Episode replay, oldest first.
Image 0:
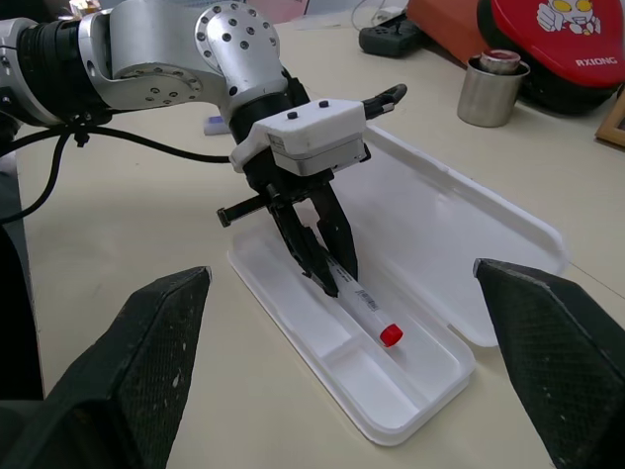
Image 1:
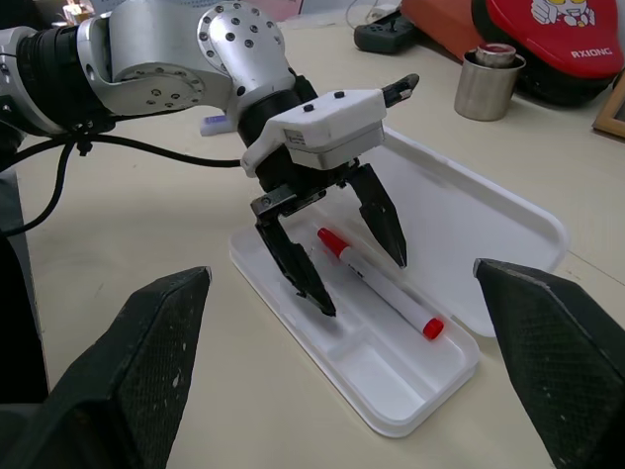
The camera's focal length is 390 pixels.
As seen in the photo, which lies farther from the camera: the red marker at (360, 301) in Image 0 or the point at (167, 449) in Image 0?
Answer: The red marker at (360, 301) in Image 0
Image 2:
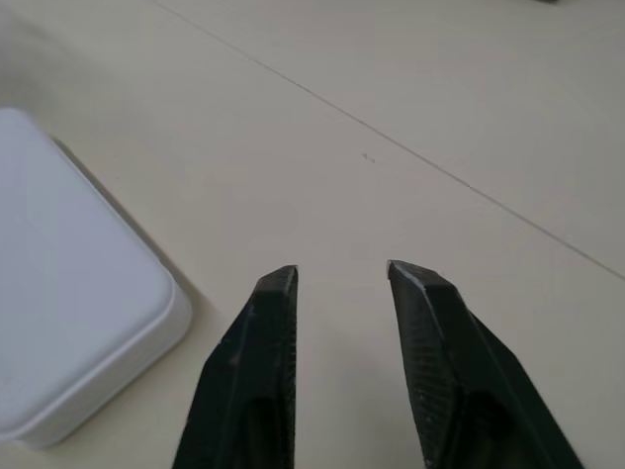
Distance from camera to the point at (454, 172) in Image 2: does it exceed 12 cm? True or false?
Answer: True
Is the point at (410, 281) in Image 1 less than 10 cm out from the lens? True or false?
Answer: False
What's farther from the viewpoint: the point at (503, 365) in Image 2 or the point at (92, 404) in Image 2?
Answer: The point at (92, 404) in Image 2
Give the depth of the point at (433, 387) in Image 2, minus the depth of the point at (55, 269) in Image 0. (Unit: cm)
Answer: -25.7 cm
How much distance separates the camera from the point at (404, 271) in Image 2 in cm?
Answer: 8.7 cm
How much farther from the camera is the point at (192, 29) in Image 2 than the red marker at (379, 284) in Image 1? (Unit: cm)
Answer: 6.4 cm
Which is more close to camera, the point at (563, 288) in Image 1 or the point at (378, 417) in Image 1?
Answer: The point at (563, 288) in Image 1
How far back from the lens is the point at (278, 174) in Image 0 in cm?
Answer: 24.9 cm
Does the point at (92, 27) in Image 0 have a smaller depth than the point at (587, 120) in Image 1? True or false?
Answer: True
